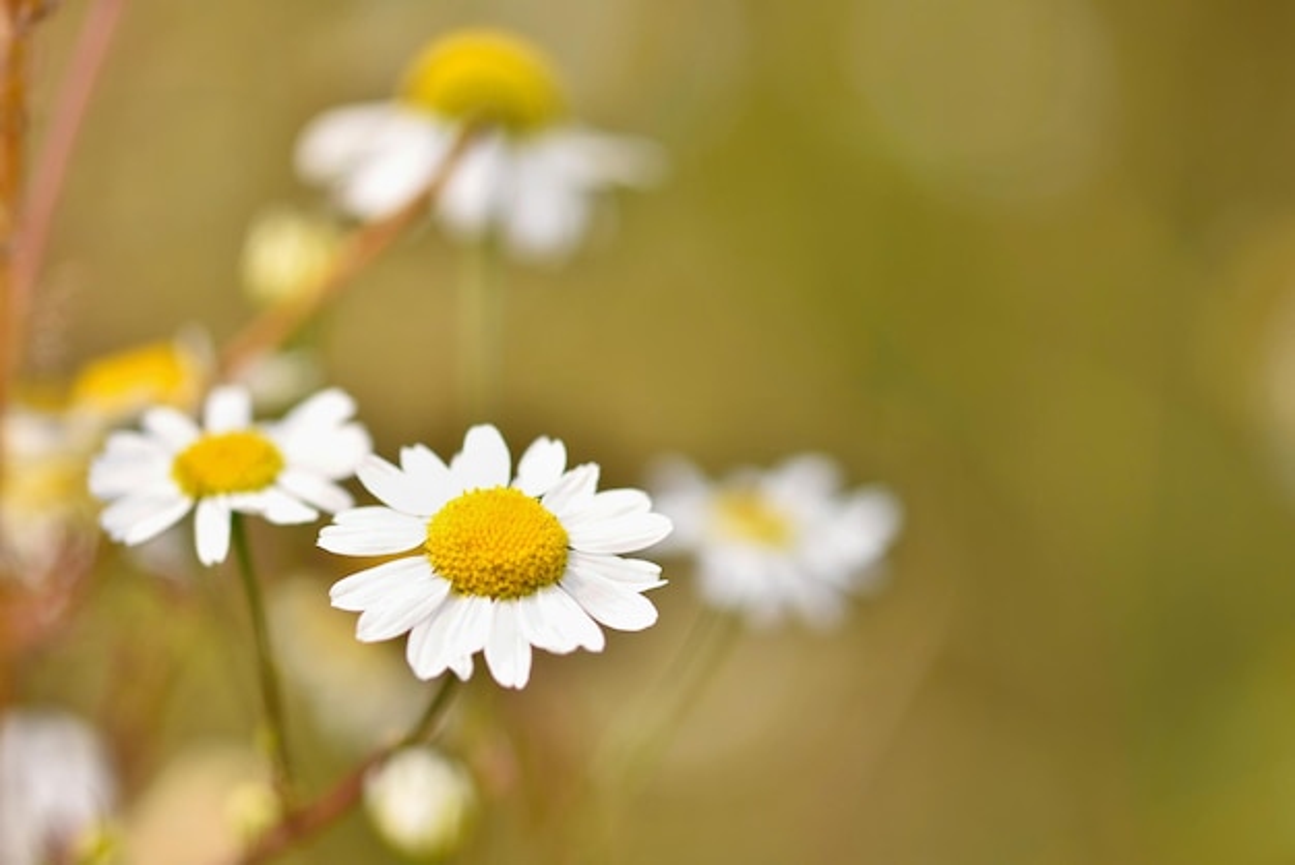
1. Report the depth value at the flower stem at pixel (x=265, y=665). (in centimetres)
13.8 cm.
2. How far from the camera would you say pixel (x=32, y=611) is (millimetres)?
158 mm.
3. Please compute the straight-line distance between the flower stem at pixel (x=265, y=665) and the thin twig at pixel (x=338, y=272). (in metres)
0.039 m.
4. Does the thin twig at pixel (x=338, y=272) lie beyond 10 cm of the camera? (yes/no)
Yes.
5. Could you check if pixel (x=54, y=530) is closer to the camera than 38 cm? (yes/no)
Yes.
